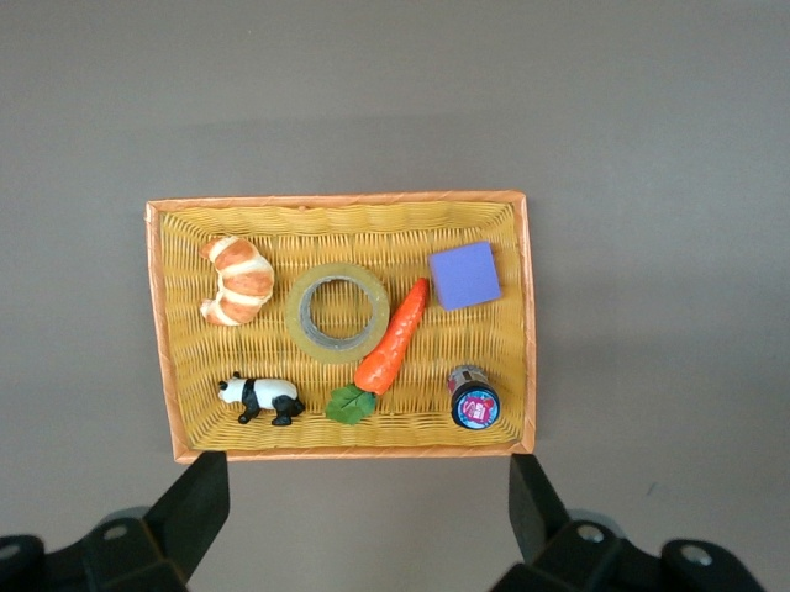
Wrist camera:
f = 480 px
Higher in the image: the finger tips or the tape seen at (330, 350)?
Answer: The tape seen at (330, 350)
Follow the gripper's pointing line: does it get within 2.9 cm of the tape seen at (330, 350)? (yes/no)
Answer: No
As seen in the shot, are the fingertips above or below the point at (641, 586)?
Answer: Above
